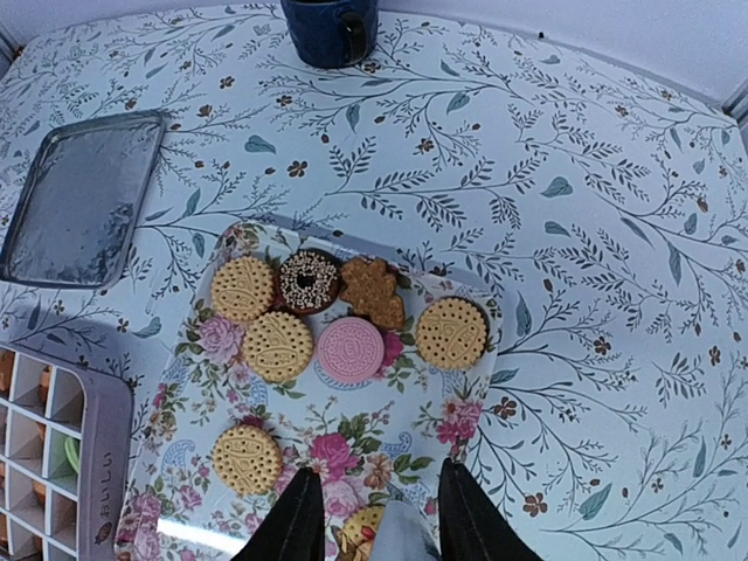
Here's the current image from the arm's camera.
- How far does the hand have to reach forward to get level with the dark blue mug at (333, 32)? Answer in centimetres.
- 29.7 cm.
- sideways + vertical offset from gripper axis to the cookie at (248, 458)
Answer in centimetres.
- Left: 8.4 cm, down: 11.8 cm.
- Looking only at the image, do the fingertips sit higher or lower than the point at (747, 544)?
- Higher.
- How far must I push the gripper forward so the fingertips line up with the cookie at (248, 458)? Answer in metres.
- 0.099 m.
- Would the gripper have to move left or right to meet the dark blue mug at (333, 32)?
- Left.
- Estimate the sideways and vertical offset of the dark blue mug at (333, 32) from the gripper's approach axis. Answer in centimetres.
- Left: 3.6 cm, up: 15.2 cm.
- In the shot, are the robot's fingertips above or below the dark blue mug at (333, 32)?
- Below.
